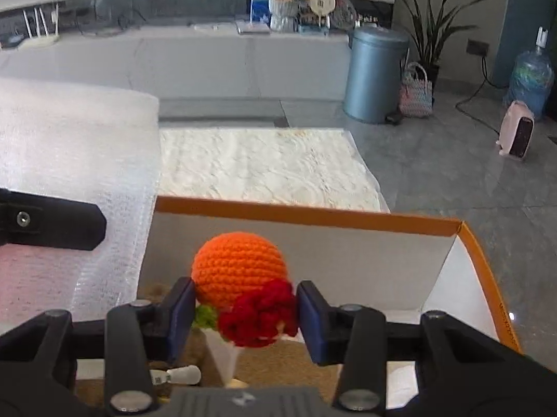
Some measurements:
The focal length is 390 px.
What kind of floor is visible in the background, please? A shiny grey tiled floor
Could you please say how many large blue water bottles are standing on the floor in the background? There is one large blue water bottle.
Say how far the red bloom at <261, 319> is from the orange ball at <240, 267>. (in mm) Approx. 19 millimeters.
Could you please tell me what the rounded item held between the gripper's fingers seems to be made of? Crocheted yarn
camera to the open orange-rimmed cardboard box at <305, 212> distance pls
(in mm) Approx. 269 millimeters.
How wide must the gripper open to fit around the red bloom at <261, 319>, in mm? Approx. 27 millimeters.
